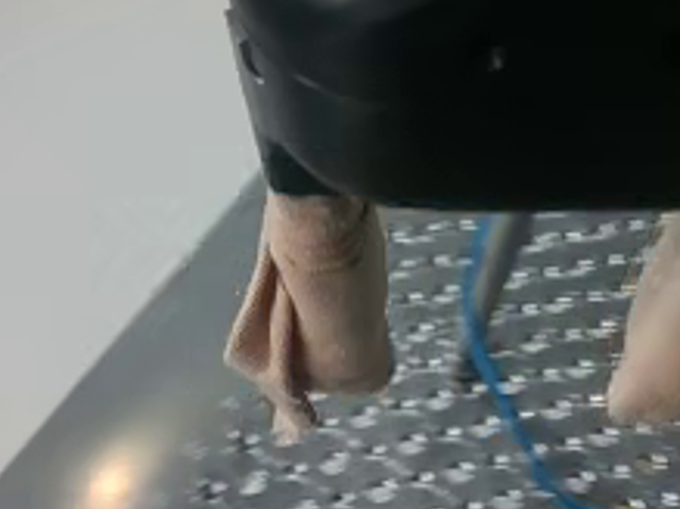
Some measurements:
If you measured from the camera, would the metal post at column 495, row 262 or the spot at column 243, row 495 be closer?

the metal post at column 495, row 262

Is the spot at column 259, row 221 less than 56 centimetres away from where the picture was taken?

yes

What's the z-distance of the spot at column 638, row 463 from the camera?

around 33.6 centimetres

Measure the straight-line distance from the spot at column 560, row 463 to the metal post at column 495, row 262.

around 9.8 centimetres

